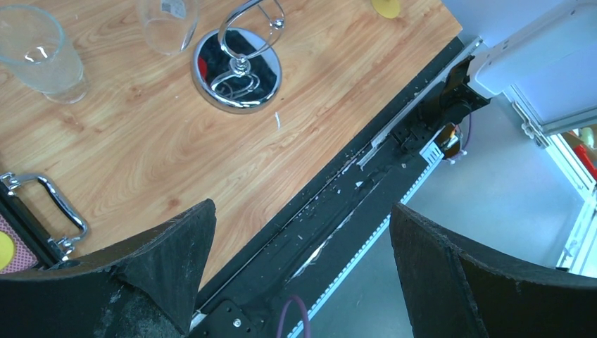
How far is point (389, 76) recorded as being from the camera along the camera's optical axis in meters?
0.625

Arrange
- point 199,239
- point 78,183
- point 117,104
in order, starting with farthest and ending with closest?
point 117,104 > point 78,183 > point 199,239

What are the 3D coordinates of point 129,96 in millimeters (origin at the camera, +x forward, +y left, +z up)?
(439, 253, 109)

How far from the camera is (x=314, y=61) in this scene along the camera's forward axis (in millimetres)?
565

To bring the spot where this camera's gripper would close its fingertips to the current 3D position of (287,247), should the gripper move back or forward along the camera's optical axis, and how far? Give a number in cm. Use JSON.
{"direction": "forward", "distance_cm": 32.8}

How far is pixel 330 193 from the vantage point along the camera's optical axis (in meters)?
0.524

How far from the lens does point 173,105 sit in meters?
0.458

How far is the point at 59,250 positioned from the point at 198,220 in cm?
33.2

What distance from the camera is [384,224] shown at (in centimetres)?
54.6

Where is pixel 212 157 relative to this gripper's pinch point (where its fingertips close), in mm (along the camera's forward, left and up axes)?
(315, 137, 40)

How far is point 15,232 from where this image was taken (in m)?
0.337

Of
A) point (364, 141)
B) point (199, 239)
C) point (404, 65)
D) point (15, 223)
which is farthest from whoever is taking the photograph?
point (404, 65)

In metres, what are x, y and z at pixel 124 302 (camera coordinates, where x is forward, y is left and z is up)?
(0.074, 0.044, -0.032)

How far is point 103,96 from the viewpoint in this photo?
1.398 ft

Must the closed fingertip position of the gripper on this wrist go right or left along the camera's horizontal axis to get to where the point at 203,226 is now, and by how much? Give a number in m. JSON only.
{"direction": "left", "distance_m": 0.042}

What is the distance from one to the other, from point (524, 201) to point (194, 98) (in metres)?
0.740

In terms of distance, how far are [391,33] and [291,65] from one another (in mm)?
256

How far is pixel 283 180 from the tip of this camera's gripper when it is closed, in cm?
35.0

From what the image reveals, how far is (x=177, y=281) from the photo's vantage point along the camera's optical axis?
10.5 cm

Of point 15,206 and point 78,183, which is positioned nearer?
point 15,206

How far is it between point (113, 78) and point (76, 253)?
9.60 inches

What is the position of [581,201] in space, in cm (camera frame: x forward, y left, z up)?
(77.7, -71.7, -7.5)

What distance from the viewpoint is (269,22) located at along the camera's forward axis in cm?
54.6

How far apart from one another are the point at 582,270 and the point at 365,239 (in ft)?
1.940

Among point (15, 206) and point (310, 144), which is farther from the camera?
point (310, 144)

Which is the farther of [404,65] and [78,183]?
[404,65]

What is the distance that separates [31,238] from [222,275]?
0.226 metres
